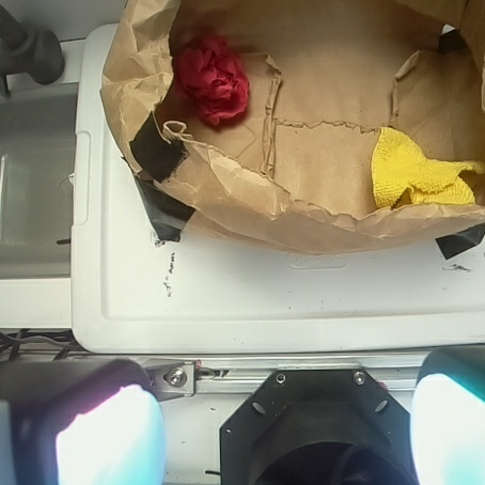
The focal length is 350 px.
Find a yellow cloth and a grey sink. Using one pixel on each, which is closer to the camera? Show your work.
Yellow cloth: pixel (413, 171), depth ~ 24.3 cm
Grey sink: pixel (8, 199), depth ~ 34.8 cm
Comparison: 24.3 < 34.8
Closer to the camera: yellow cloth
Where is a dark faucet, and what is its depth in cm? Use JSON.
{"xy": [12, 44], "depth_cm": 27.7}
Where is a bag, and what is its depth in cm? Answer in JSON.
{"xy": [301, 220], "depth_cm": 16.2}
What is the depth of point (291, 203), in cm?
16.3
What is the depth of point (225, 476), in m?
0.252
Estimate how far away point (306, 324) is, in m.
0.281
